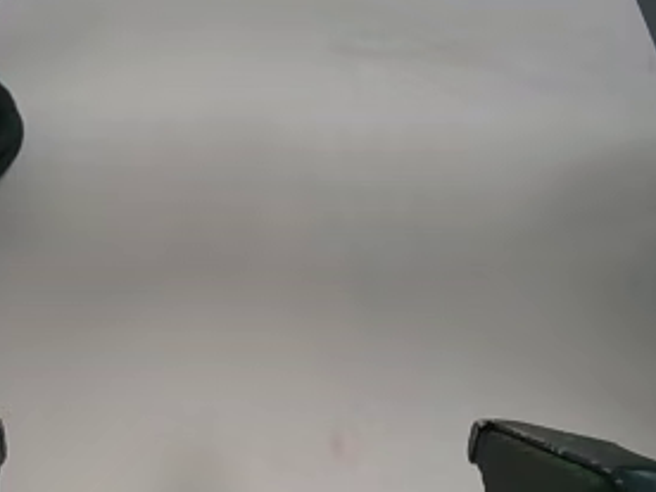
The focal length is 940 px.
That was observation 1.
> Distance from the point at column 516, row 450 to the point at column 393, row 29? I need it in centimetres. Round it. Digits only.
23
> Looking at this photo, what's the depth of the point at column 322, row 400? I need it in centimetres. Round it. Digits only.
20
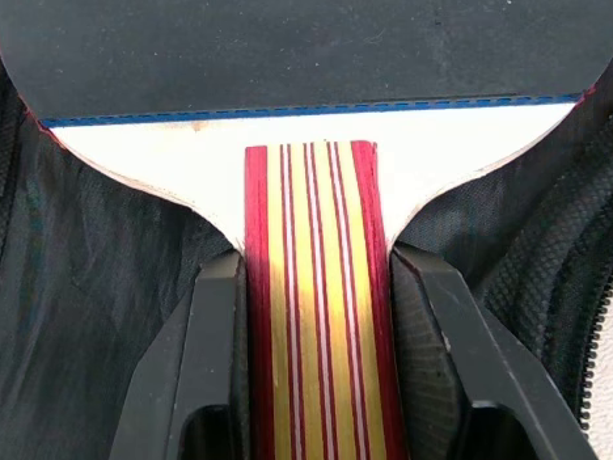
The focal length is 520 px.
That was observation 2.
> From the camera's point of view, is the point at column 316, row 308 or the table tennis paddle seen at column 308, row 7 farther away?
table tennis paddle seen at column 308, row 7
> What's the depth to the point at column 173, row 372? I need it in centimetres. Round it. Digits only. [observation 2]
6
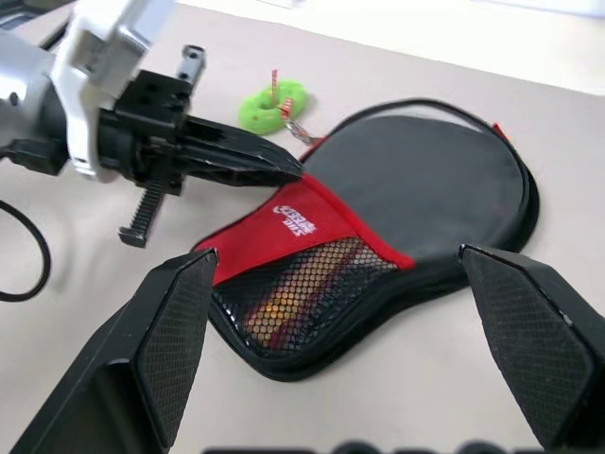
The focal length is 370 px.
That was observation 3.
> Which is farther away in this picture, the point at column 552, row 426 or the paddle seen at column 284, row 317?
paddle seen at column 284, row 317
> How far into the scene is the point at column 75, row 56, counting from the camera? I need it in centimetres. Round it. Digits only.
17
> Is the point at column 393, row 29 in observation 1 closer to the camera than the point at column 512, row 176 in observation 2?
No.
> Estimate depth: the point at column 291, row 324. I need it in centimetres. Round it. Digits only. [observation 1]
22
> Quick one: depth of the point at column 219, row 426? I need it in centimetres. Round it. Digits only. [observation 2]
6
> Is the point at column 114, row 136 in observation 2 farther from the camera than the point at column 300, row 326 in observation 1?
No.
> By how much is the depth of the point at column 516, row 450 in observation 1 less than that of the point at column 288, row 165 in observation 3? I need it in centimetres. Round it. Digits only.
14
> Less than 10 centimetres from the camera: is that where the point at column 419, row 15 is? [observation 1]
No.
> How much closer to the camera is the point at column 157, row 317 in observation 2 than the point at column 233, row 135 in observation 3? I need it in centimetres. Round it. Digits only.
12
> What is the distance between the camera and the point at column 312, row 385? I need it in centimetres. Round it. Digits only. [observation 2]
8
